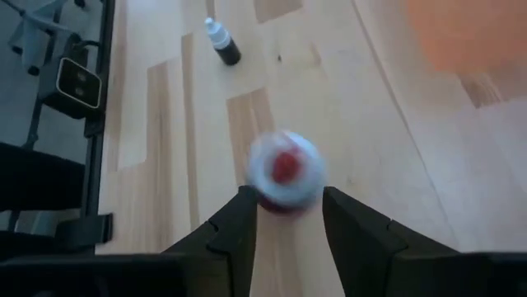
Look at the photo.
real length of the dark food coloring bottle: 4.5 cm
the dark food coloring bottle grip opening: 1.7 cm
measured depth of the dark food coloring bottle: 23.1 cm
